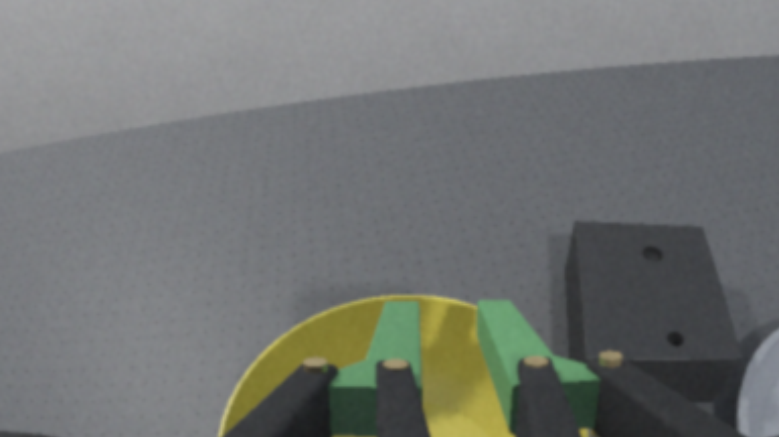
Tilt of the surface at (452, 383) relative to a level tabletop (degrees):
48
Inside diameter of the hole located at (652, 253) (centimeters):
1
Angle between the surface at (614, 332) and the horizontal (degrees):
0
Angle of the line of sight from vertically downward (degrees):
48
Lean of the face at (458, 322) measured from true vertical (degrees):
5
